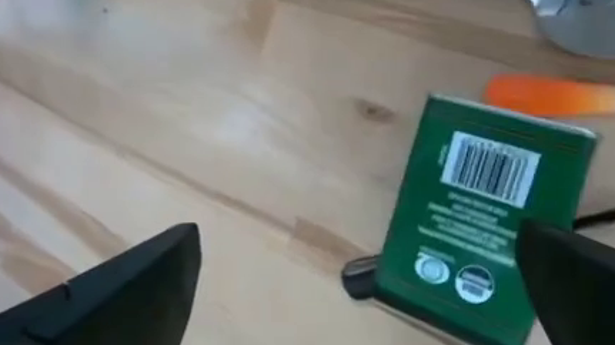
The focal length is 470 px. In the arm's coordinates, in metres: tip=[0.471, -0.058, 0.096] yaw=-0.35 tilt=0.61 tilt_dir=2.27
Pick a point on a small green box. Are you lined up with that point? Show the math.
Small green box: pixel (497, 164)
Where the gripper would land, going straight down: (452, 210)
Error right in the picture ≈ 0.015 m
Error up in the picture ≈ 0.017 m
Picture right, in the arm's axes = (cos(yaw), sin(yaw)) = (cos(-0.35), sin(-0.35)) = (0.939, -0.343)
Picture up, in the arm's axes = (-sin(yaw), cos(yaw)) = (0.343, 0.939)
Move = error right × picture right + error up × picture up = 0.015 × (0.939, -0.343) + 0.017 × (0.343, 0.939) = (0.020, 0.011) m
Target = tip + move = (0.471, -0.058) + (0.020, 0.011) = (0.491, -0.047) m
Distance to move = √(0.020² + 0.011²) = 0.023 m
Lined up (within 0.02 m)? 0.023 ≥ 0.02, so no
